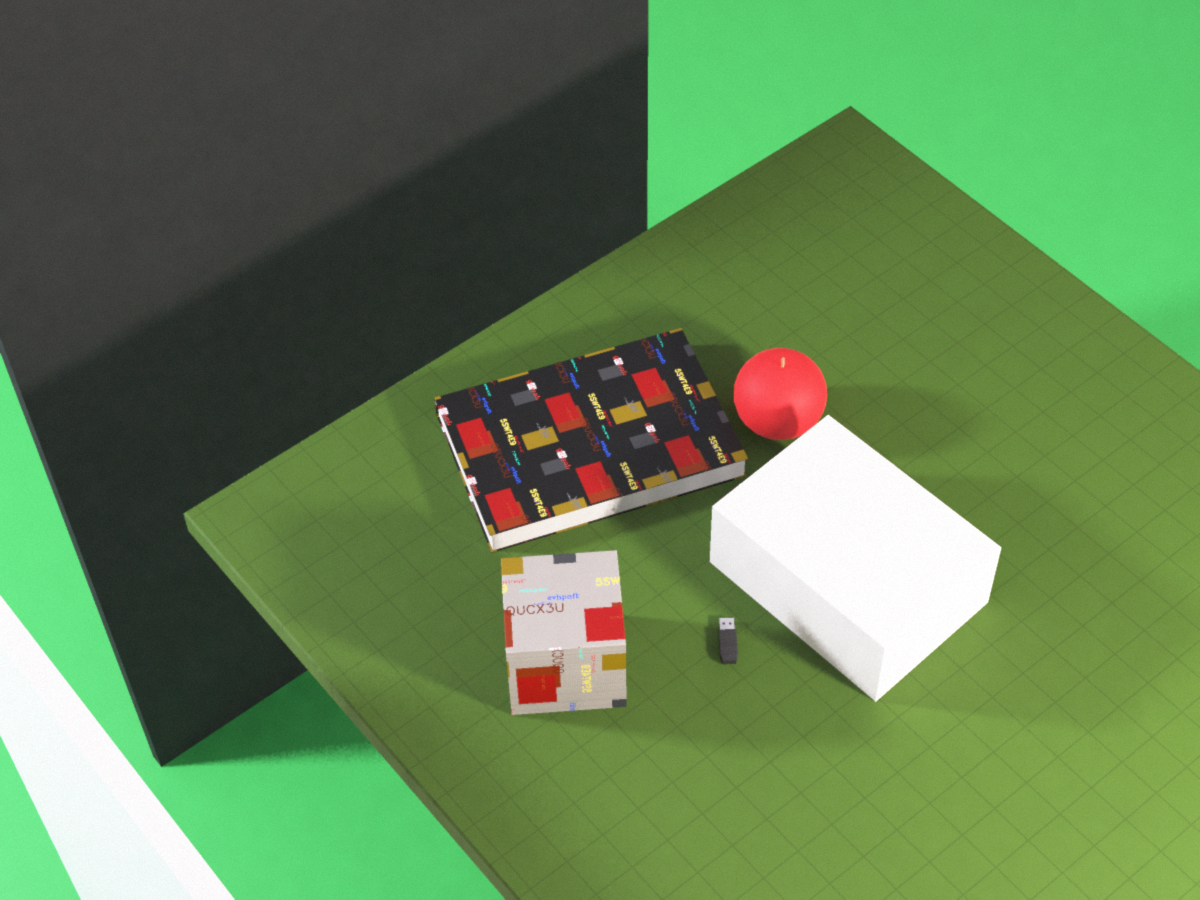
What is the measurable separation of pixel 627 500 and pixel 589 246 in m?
0.824

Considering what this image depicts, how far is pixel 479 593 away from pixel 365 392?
29.07 inches

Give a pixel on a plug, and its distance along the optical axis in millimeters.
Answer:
(727,641), 1666 millimeters

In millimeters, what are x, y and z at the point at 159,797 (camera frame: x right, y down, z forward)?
(-556, 439, 2592)

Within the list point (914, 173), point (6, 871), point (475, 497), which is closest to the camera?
point (475, 497)

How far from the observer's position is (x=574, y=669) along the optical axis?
1.588 m

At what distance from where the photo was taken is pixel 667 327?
188.4 cm

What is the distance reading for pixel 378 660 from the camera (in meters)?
1.669

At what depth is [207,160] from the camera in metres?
1.991

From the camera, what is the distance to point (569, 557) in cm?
161.4

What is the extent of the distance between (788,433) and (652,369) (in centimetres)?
14.0

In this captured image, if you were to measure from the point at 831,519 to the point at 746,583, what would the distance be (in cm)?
9.5

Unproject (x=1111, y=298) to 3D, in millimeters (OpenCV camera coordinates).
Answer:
(768, -228, 3083)

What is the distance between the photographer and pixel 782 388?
1747 mm

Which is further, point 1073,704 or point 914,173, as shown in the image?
point 914,173

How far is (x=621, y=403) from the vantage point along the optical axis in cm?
179.7

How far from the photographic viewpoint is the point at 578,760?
1610 mm

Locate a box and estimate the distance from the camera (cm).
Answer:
(564, 632), 157.2 cm

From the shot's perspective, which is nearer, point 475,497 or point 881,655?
point 881,655
